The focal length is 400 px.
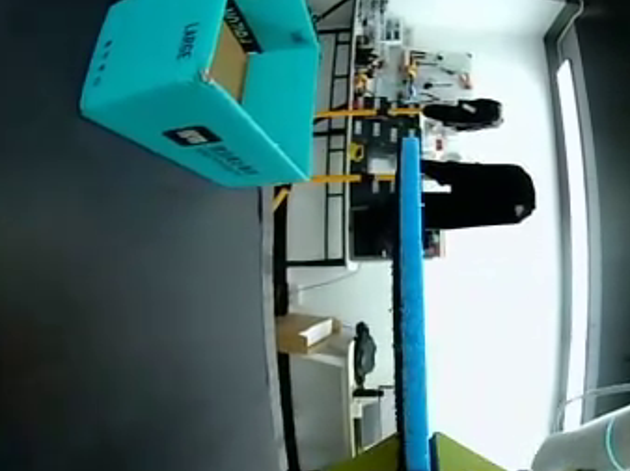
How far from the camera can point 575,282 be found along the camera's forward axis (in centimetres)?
261.1

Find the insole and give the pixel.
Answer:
(412, 313)

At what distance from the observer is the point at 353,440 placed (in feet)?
8.315

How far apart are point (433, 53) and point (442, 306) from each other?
2.319m

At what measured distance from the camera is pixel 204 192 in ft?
2.065

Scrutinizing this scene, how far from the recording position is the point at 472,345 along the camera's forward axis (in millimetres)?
2889

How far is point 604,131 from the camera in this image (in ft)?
8.366

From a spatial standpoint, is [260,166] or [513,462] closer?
[260,166]

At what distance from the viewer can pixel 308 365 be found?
3228 millimetres

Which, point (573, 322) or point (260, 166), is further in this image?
point (573, 322)

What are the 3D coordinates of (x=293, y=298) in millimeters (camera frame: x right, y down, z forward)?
(-186, 521, 3278)

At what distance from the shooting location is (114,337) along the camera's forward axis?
1.285ft

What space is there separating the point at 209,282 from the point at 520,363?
2.999 meters

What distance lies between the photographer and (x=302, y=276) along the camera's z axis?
327.3 centimetres

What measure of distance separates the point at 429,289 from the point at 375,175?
3.926 ft

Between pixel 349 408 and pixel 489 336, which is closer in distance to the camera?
pixel 349 408

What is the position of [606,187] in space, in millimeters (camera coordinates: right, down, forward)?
(2283, -470, 2516)

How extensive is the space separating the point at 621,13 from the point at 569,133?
1.515 meters
